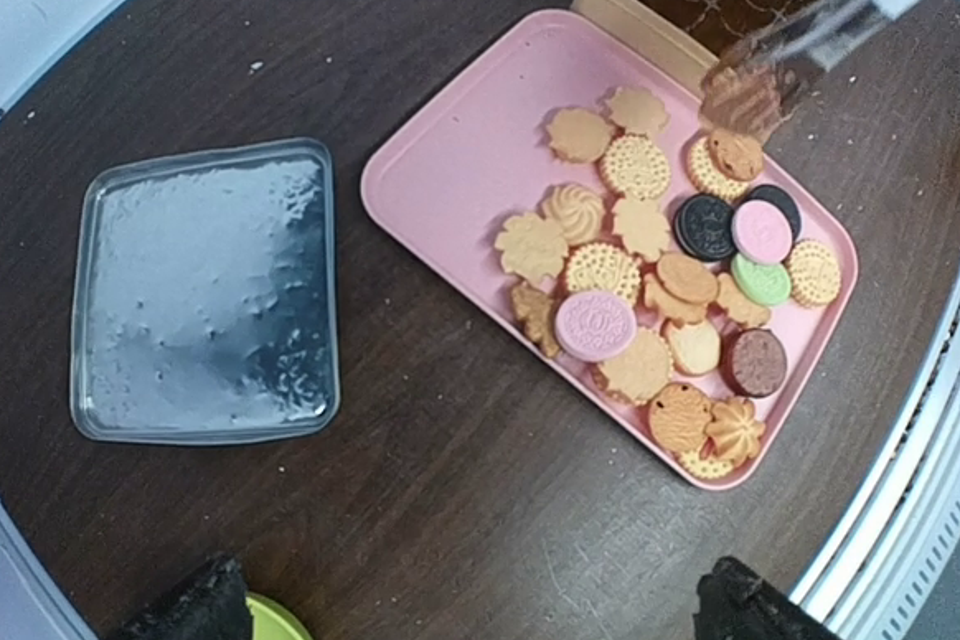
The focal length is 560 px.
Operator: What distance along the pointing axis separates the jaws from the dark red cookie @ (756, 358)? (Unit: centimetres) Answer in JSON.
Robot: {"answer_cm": 20.9}
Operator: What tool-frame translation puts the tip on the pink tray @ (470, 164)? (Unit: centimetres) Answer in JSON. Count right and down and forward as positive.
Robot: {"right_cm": -0.3, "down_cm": -2.8, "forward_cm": 29.1}
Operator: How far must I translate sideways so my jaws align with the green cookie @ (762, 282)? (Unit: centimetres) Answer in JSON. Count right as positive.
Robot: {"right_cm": 18.4}
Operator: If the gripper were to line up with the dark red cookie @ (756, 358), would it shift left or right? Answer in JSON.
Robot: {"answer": "right"}
